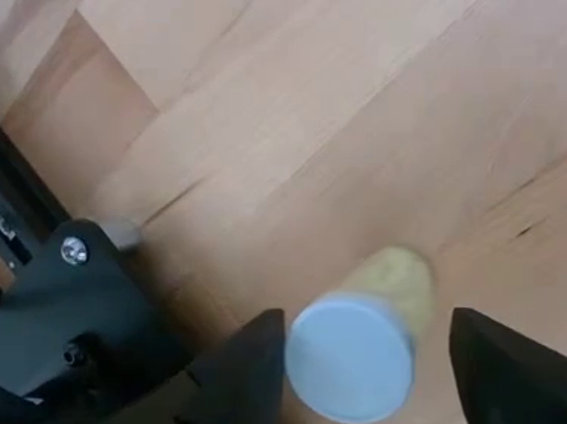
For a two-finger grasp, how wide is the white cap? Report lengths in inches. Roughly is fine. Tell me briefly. Maybe 1 in.
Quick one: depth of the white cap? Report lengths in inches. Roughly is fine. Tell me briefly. It's roughly 4 in from the lens.
